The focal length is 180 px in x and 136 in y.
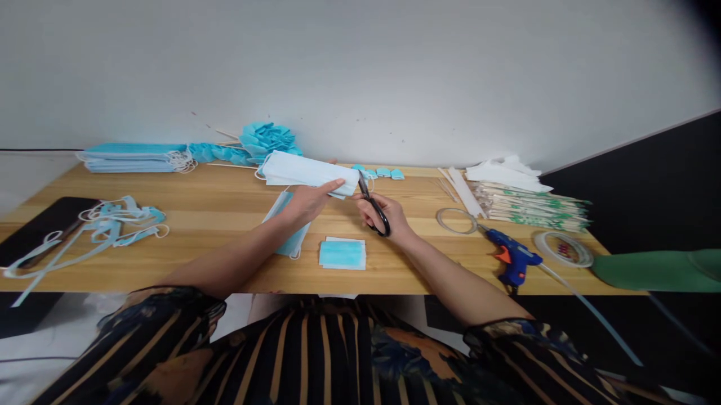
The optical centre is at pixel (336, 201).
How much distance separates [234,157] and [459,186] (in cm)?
57.2

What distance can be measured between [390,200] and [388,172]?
203 millimetres

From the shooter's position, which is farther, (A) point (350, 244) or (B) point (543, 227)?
(B) point (543, 227)

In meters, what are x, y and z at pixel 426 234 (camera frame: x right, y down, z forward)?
(0.183, 0.089, 0.360)

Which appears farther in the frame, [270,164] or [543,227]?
[543,227]

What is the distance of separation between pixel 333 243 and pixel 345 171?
176 mm

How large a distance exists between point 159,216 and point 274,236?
0.260 meters

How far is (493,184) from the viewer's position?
445mm

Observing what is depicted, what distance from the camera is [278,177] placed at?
30.7 centimetres

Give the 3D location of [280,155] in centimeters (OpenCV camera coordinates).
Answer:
(-9.6, -10.5, 30.3)

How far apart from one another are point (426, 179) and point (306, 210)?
0.359 m

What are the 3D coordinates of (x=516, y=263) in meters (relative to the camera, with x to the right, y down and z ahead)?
(0.331, 0.151, 0.326)

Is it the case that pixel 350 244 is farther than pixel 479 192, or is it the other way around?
pixel 479 192

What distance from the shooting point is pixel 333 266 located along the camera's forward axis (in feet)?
1.010

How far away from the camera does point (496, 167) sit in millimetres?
474

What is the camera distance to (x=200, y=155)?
42.1 centimetres

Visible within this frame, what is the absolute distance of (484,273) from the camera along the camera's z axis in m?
0.322

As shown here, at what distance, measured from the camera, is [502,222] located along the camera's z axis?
0.396 m

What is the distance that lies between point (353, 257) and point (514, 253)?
1.016ft

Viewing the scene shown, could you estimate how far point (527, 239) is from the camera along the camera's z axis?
378mm

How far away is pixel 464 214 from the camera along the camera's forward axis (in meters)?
0.403
